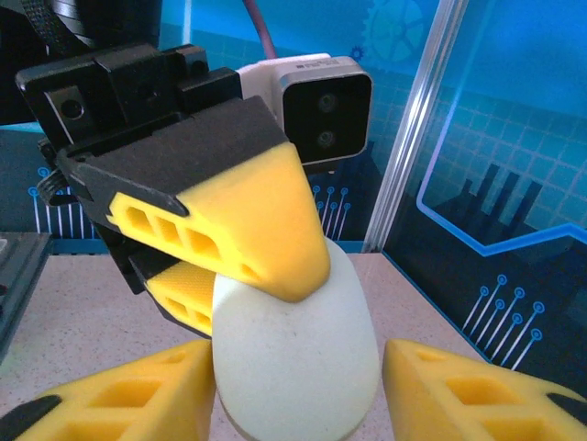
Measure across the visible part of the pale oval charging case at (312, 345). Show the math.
Real size ~ 3.9 cm
Edges: (215, 375), (373, 327)
Size in the image = sqrt((373 - 215)**2 + (375 - 327)**2) = 165 px
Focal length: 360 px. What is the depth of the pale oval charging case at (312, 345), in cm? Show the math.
Distance = focal length * real size / size in the image = 360 * 3.9 / 165 = 8.5 cm
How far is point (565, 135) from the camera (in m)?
0.535
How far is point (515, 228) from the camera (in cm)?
60.6
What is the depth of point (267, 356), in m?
0.081
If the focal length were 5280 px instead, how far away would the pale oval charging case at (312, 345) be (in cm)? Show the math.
Distance = focal length * real size / size in the image = 5280 * 3.9 / 165 = 124.8 cm
